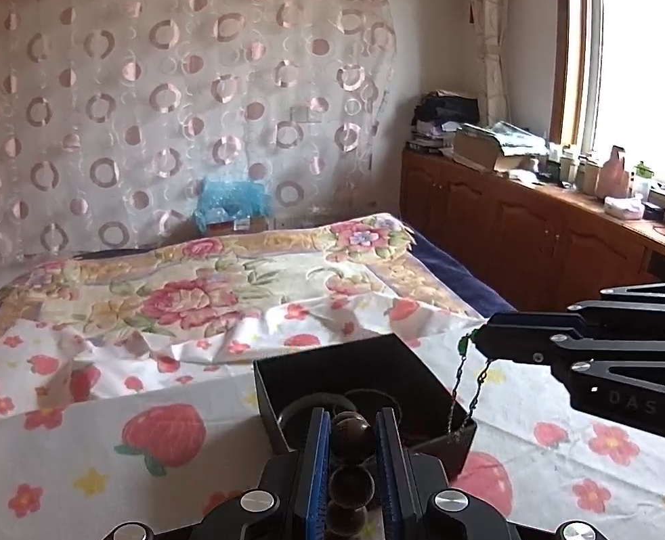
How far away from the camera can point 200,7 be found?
1.643 meters

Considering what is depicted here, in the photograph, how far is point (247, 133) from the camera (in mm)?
2013

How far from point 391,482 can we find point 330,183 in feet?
7.251

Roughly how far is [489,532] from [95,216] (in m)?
2.167

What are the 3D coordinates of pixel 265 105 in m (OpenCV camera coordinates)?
(-0.343, -0.835, 1.979)

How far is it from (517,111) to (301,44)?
1178 millimetres

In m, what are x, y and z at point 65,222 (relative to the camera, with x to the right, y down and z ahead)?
(-1.332, -0.274, 1.769)

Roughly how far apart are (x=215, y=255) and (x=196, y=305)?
0.301 meters

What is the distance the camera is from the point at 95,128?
167.5 cm

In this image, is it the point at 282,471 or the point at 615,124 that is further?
the point at 615,124

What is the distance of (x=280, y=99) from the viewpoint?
1.982 metres

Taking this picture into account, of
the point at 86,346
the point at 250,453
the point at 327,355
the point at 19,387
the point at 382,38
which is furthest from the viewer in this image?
the point at 382,38

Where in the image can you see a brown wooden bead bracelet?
(347,507)

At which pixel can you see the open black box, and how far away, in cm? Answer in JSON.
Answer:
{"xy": [354, 371], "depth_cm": 35.3}

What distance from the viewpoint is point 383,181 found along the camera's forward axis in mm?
2360

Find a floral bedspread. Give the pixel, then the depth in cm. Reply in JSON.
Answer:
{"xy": [191, 289], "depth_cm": 115.7}

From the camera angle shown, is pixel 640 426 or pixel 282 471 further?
pixel 640 426

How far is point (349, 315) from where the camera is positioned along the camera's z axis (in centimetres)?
97.0

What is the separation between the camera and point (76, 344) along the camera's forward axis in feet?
2.707

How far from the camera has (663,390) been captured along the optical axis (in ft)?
0.338

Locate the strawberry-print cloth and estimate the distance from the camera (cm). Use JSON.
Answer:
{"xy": [82, 466], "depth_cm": 27.0}
